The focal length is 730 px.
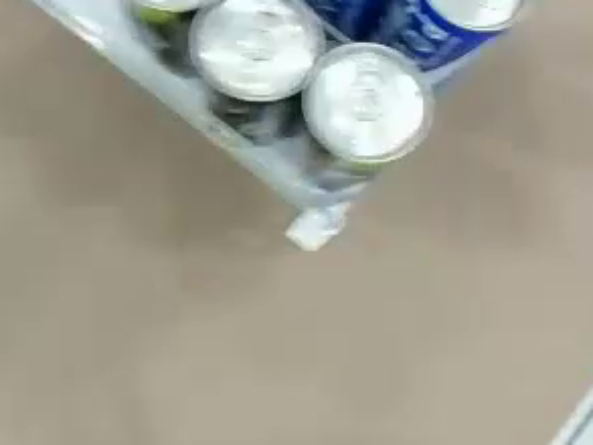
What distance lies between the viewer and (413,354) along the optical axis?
42.7 cm

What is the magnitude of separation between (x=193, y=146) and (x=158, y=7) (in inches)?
5.17

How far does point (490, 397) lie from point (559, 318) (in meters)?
0.066

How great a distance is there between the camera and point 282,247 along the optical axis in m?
0.423

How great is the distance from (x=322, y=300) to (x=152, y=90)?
15.9cm

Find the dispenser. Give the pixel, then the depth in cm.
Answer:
[304,229], 41.5 cm

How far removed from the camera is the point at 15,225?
409 mm

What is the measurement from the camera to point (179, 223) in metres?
0.418

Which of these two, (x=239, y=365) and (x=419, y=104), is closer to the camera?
(x=419, y=104)

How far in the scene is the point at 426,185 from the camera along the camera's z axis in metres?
0.433

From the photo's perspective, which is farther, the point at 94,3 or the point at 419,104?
the point at 94,3

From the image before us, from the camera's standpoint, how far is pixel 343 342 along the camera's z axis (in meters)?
0.424

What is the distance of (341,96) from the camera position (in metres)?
0.302

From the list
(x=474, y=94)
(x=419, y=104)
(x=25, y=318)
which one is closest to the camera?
(x=419, y=104)

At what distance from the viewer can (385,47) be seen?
304 mm

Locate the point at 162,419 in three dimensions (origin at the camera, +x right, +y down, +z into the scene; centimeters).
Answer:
(-7.8, 11.6, 41.2)

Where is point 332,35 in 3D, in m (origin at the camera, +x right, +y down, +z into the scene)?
(0.021, -0.104, 0.395)

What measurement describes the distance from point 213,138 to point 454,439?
23.2cm
